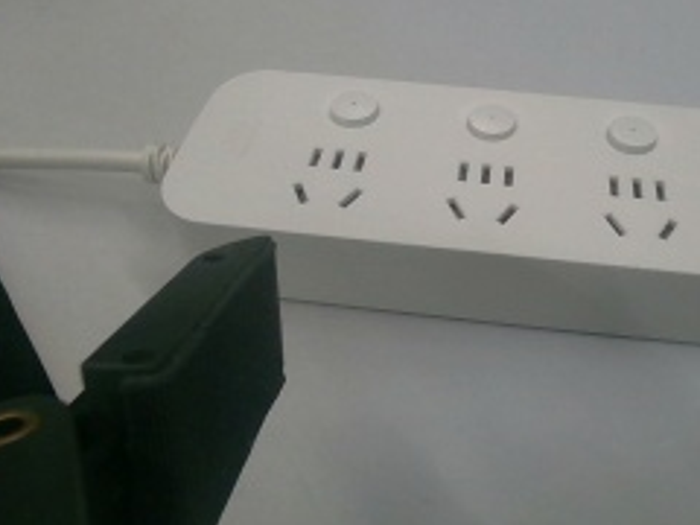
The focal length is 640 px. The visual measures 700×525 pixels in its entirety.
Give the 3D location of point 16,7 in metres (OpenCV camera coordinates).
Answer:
(-0.150, -0.116, 0.303)

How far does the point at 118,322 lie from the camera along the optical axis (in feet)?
0.626

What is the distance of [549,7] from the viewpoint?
11.09 inches

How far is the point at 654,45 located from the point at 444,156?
149 mm

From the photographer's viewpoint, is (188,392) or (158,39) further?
(158,39)

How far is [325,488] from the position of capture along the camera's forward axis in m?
0.156

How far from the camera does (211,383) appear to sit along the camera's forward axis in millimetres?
77

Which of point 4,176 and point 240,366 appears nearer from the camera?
point 240,366

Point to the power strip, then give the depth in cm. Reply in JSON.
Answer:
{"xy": [549, 196], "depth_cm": 16.6}

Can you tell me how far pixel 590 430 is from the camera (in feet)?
0.514

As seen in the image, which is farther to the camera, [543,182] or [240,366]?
[543,182]

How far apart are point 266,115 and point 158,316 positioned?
0.126 meters

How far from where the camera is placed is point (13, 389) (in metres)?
0.194

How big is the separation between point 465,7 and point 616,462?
21.5 cm

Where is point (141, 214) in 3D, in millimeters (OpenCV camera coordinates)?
(-67, -16, 216)

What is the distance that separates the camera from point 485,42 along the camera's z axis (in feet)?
0.874

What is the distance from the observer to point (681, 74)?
24.6cm
